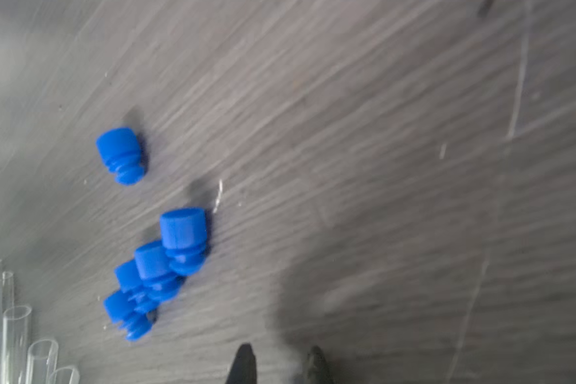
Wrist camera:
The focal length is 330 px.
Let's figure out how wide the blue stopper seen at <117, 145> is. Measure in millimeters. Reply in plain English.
About 15 millimeters, judging by the image.
